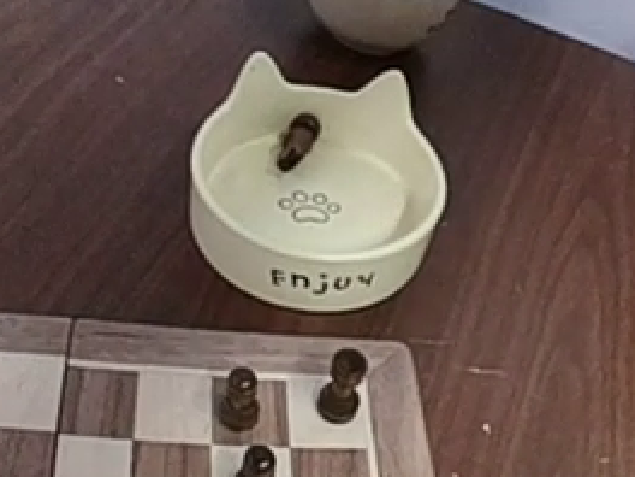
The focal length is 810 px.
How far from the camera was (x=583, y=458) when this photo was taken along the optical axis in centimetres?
34.3

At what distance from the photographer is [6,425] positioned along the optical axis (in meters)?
0.29

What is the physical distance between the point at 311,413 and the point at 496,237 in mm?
173

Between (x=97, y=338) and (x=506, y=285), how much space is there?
8.21 inches

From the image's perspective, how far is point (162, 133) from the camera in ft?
1.49

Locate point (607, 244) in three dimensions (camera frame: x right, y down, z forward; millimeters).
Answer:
(167, 4, 446)

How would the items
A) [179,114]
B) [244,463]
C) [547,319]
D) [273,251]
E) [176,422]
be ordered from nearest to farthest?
[244,463] → [176,422] → [273,251] → [547,319] → [179,114]

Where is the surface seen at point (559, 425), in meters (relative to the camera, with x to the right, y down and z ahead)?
(0.109, 0.087, 0.354)

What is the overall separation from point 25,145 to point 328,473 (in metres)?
0.25

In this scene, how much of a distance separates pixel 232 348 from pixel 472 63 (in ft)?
1.04

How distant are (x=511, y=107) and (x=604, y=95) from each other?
8.6cm

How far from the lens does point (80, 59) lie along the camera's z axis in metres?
0.49

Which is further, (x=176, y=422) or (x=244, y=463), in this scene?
(x=176, y=422)

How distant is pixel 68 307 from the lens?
36.3cm

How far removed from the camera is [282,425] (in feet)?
1.01

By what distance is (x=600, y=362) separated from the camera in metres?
0.38

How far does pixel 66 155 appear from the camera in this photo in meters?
0.43

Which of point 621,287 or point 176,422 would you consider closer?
point 176,422

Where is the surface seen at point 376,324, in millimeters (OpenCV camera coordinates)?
(28, 40, 382)

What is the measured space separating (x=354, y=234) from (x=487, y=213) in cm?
8.9

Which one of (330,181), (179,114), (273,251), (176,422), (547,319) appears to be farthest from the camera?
(179,114)

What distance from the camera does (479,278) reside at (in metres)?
0.41

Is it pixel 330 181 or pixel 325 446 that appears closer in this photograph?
pixel 325 446
